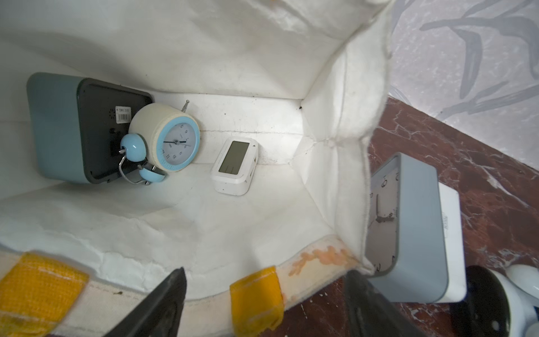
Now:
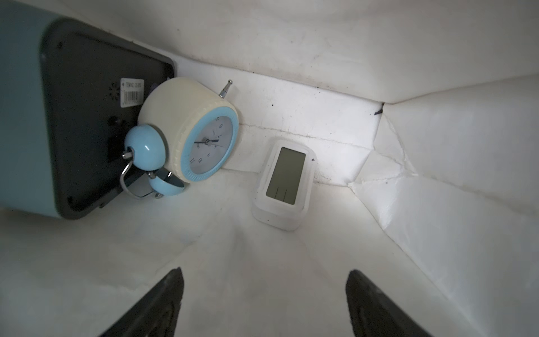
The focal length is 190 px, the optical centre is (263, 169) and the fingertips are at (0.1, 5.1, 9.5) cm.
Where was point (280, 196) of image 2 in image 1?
[229, 170]
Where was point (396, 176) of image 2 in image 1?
[311, 147]
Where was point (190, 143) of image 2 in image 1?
[161, 141]
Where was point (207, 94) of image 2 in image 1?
[171, 110]
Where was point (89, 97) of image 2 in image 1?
[99, 117]
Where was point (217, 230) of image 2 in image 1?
[189, 200]
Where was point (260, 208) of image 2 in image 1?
[214, 179]
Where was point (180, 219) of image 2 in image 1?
[163, 195]
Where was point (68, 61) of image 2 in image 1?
[88, 99]
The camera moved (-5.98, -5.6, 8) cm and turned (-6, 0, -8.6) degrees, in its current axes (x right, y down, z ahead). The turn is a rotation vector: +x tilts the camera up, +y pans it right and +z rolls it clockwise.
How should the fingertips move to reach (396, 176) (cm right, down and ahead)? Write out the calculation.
Same point in image 1: (311, 147)
Lens distortion: small
Corrected for the turn = (311, 147) rotated by (6, 0, 8.6) degrees = (316, 134)
Shift in x = 316 − 396 = -80 px
Pixels from centre = 316 − 263 = 53 px
Depth = (focal length × move right − pixels from centre × move ahead) ÷ shift = (190 × (-5.98) − 53 × 8) ÷ (-80) = (-1136.2 − 424) ÷ (-80) = -1560.2 ÷ (-80) = 19.5 cm
Right of the camera ≈ 13.8 cm
Down from the camera ≈ 0.7 cm
Offset = (right, down, depth) − fingertips = (13.8, 0.7, 19.5) − (0.1, 5.1, 9.5) = (13.7, -4.4, 10.0) cm
Would the fingertips close on that exact spot? no
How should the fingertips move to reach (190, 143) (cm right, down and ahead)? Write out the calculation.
Same point in image 1: (161, 141)
Lens distortion: small
Corrected for the turn = (161, 141) rotated by (6, 0, 8.6) degrees = (165, 105)
Shift in y = 105 − 143 = -38 px
Pixels from centre = 105 − 169 = -64 px
Depth = (focal length × move down − pixels from centre × move ahead) ÷ shift = (190 × (-5.6) − (-64) × 8) ÷ (-38) = (-1064 − (-512)) ÷ (-38) = -552 ÷ (-38) = 14.5 cm
Right of the camera ≈ -5.5 cm
Down from the camera ≈ -1.8 cm
Offset = (right, down, depth) − fingertips = (-5.5, -1.8, 14.5) − (0.1, 5.1, 9.5) = (-5.6, -6.9, 5.0) cm
Would the fingertips close on that exact spot? no
